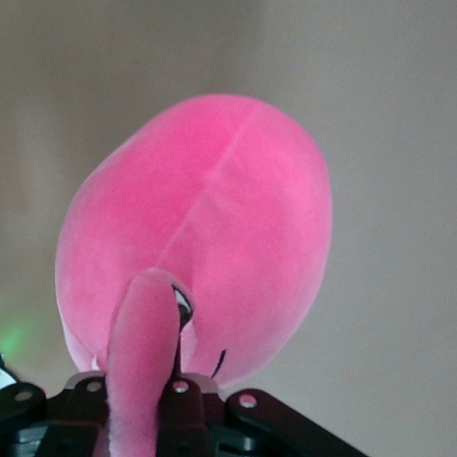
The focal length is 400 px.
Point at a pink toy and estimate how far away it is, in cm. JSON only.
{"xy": [207, 208], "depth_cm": 17.0}
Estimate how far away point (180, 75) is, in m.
0.485
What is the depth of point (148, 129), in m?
0.194
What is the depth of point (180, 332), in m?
0.139
